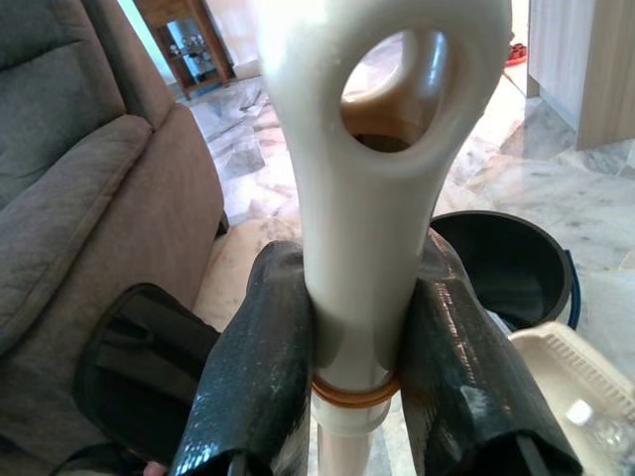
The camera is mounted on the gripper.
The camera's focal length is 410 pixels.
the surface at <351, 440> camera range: 116 millimetres
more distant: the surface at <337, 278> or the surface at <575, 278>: the surface at <575, 278>
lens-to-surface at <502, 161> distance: 1241 millimetres
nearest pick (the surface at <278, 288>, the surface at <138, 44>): the surface at <278, 288>
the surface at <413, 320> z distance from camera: 70 millimetres
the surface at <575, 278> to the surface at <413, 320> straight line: 665 millimetres
